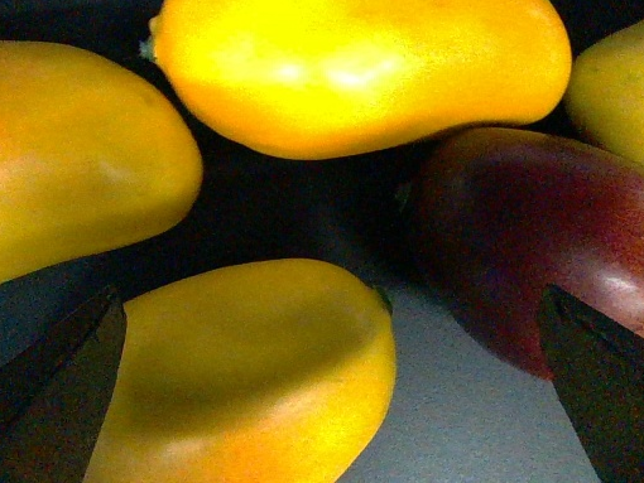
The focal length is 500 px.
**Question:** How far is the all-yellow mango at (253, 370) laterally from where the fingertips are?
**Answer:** Left 1.3 centimetres.

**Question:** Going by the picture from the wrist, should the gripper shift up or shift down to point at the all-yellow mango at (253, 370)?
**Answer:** Down.

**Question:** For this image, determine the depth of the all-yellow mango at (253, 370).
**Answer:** 10.7 centimetres.

